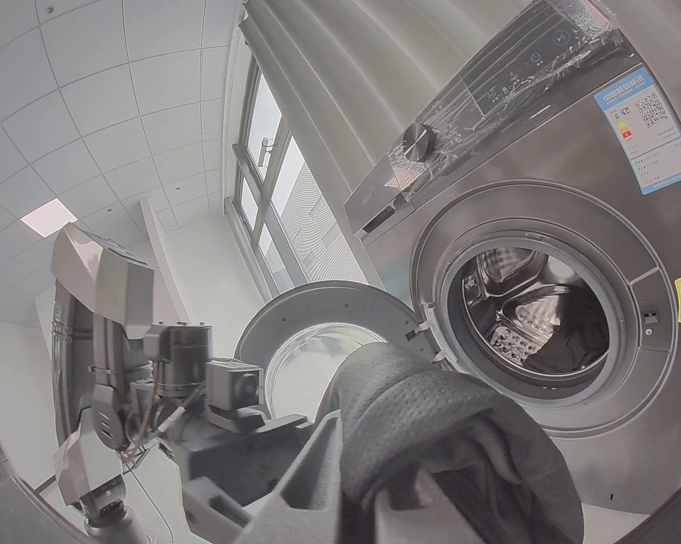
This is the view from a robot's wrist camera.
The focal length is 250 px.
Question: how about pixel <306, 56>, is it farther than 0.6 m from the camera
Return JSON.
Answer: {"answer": true}

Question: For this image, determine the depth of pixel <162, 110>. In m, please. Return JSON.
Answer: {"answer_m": 1.85}

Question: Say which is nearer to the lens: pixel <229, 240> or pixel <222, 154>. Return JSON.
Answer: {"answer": "pixel <222, 154>"}

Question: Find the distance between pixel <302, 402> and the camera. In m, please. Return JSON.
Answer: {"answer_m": 0.47}

